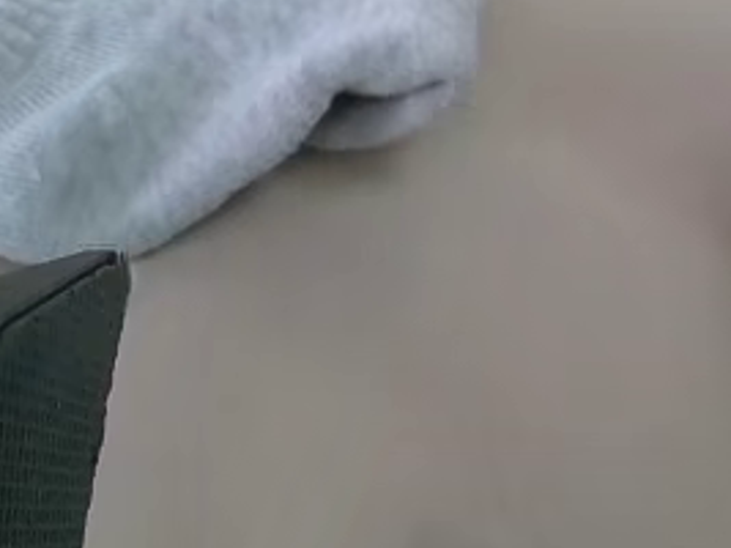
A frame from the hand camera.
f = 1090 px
**Could you estimate how far the pale sock located at (201, 80) is from the camera?**
About 194 mm

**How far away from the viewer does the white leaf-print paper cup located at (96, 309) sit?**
I'd need a view that shows the white leaf-print paper cup, and this one doesn't.

